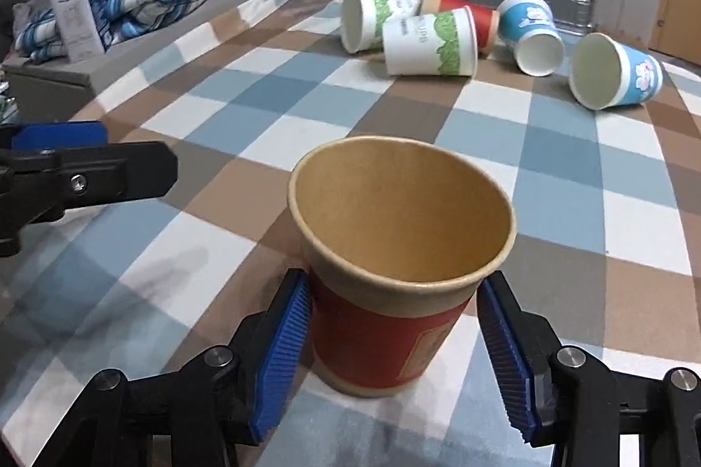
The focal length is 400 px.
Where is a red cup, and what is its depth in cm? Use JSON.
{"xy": [490, 26], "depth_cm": 39.1}
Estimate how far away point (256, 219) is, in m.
0.23
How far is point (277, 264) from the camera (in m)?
0.20
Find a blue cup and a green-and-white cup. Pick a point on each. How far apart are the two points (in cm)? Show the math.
Blue cup: pixel (609, 72), depth ≈ 31.0 cm
Green-and-white cup: pixel (434, 43), depth ≈ 33.7 cm
Gap in the image plane ≈ 15.8 cm
Depth gap = 33.7 - 31.0 = 2.7 cm
Distance = √(gap in the image plane² + depth gap²) = √(15.8² + 2.7²) = 16.0 cm
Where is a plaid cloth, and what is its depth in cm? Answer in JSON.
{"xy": [663, 250], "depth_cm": 20.9}
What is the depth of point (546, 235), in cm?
22.1
